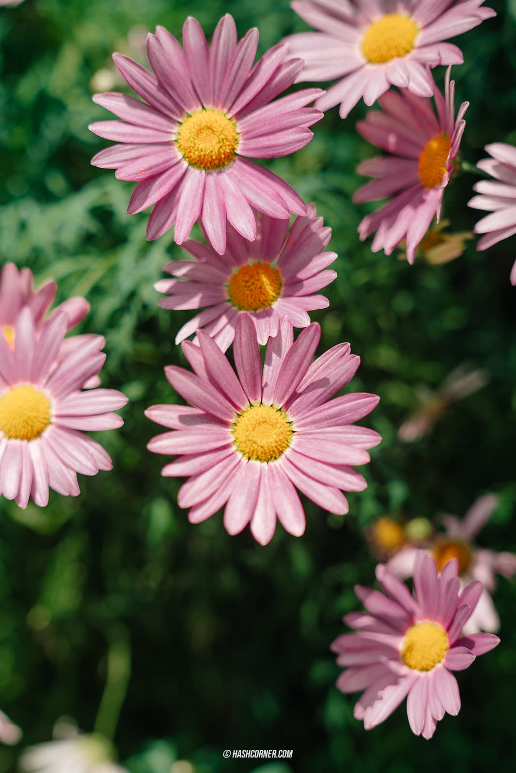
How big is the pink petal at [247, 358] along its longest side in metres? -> 0.023
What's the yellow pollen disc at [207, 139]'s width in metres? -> 0.016
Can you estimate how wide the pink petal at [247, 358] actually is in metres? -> 0.007
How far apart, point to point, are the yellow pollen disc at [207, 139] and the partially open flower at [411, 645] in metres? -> 0.146
